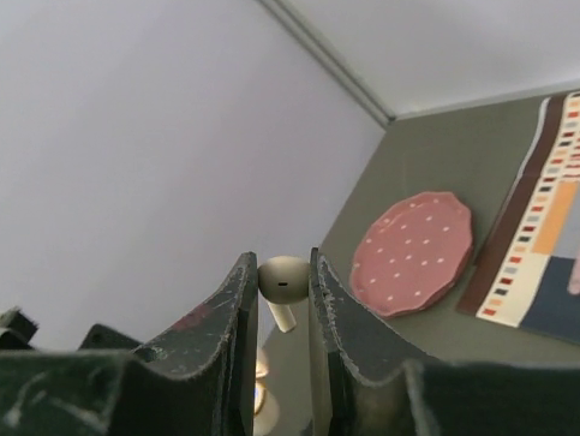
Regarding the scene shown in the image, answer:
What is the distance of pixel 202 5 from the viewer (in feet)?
2.57

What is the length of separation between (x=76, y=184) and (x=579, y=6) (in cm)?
72.0

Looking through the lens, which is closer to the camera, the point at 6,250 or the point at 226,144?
the point at 6,250

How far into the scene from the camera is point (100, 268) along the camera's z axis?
729 mm

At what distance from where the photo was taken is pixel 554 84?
659mm

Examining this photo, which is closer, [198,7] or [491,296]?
[491,296]

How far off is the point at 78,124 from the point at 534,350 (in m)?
0.67

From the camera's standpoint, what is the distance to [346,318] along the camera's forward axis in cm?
9.4

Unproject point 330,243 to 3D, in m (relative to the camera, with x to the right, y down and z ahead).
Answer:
(0.073, 0.044, 0.837)

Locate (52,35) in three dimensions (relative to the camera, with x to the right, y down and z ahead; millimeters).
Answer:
(-348, -268, 680)

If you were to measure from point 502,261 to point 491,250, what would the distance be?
0.02 metres

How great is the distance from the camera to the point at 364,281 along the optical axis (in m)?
0.69

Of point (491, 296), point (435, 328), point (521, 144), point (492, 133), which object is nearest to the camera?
point (491, 296)

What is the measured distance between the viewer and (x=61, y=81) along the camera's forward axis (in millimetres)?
690

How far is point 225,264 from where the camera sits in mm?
798

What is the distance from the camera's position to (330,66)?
0.89 metres

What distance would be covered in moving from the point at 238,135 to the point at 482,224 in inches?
17.09

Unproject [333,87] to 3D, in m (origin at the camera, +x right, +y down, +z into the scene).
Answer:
(0.085, -0.258, 0.915)

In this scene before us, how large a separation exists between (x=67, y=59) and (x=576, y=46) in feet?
2.34

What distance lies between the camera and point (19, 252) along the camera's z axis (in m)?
0.68

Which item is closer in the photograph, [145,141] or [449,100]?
[145,141]

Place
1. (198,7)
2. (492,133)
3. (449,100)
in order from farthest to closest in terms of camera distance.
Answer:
(449,100), (198,7), (492,133)

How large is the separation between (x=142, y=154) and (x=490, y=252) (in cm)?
53.2
